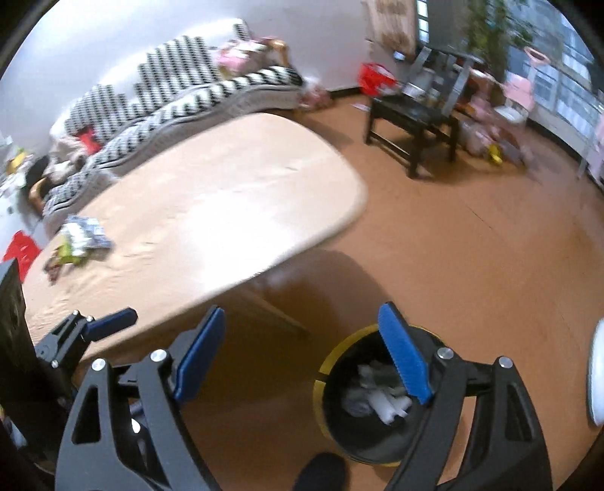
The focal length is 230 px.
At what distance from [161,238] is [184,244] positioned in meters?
0.056

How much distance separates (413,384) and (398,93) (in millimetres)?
1436

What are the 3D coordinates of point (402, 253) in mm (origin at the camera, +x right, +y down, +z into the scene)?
(331, 19, 720)

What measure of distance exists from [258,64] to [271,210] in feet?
3.725

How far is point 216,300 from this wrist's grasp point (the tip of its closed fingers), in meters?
0.135

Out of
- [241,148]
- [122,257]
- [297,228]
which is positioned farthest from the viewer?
[241,148]

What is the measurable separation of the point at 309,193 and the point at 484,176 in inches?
45.77

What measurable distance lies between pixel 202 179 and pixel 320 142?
0.219 m

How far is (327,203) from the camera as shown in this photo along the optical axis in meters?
0.276

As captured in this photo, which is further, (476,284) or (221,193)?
(476,284)

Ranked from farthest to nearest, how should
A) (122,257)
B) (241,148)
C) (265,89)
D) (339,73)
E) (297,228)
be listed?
(339,73) > (265,89) > (241,148) > (122,257) > (297,228)

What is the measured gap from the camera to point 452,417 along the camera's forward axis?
42 millimetres

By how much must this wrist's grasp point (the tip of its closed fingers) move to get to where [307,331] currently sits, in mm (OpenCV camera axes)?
(11, 192, 476)

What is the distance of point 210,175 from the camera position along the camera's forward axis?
1.233ft

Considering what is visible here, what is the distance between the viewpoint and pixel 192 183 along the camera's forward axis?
1.221ft

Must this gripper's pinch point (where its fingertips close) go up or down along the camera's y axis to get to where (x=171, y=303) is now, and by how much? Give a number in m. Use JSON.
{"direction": "down", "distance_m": 0.025}

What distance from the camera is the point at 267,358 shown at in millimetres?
589

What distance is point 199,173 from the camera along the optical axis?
391 millimetres

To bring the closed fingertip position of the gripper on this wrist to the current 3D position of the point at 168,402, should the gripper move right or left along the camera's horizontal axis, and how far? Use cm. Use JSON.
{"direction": "left", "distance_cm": 4.2}

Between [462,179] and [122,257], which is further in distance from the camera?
[462,179]

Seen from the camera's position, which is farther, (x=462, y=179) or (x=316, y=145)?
(x=462, y=179)

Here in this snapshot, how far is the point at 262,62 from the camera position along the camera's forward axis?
92.8cm

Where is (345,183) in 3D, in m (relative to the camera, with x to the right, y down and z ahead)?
(0.057, -0.085, 0.296)

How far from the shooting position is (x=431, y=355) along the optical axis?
0.072 m

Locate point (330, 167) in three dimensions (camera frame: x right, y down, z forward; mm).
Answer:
(40, -117, 323)

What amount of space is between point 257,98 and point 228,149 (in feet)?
2.163

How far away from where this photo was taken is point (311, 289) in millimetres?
699
